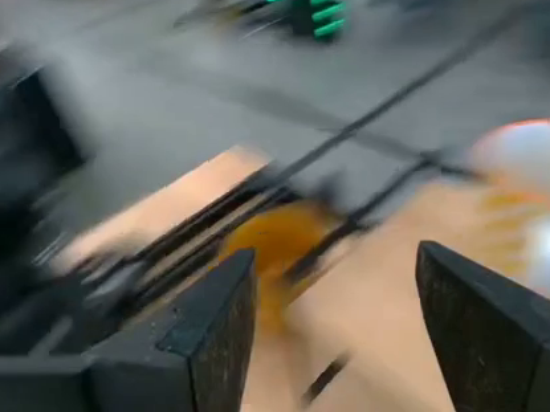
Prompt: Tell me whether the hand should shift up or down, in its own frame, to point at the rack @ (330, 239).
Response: Shift down.

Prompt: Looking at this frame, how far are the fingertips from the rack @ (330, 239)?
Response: 355 mm away.

